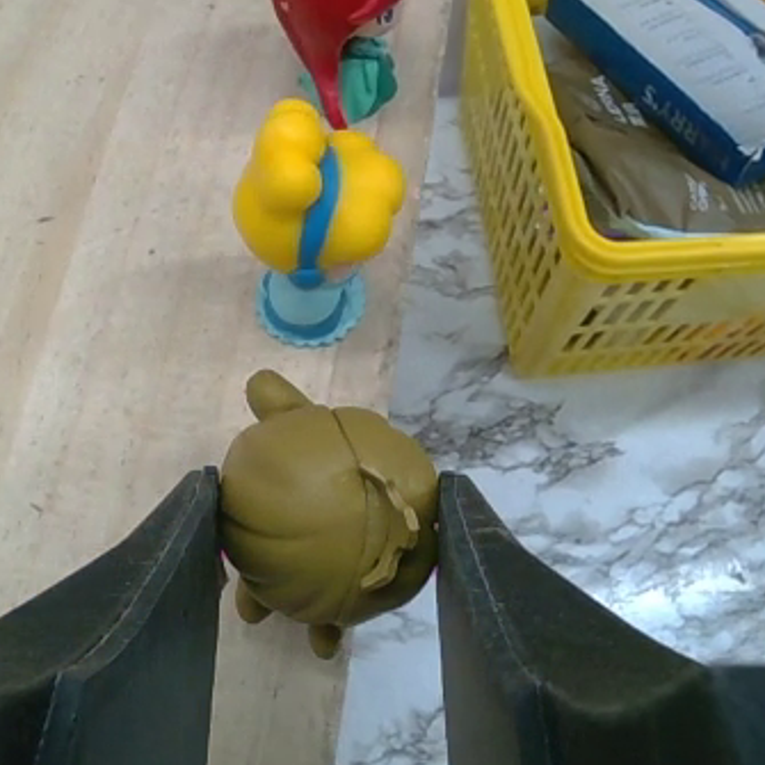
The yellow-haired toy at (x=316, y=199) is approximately 28 mm in width.
